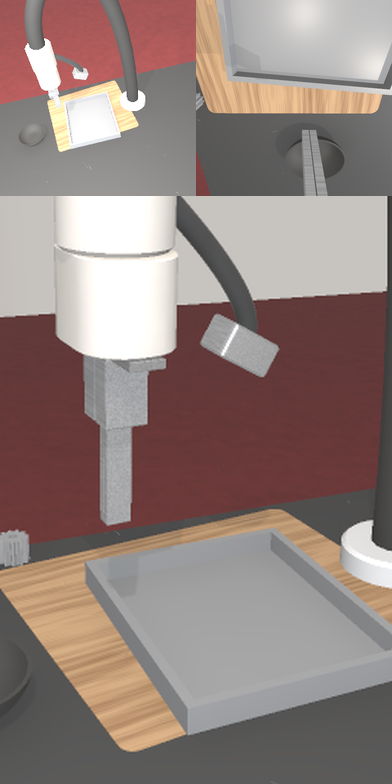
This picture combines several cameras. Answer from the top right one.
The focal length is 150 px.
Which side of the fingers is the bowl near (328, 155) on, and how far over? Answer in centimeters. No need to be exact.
Right: 5 cm.

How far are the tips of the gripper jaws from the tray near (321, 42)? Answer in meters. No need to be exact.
Approximately 0.11 m.

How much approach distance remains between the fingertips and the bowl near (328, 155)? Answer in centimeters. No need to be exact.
Approximately 9 cm.

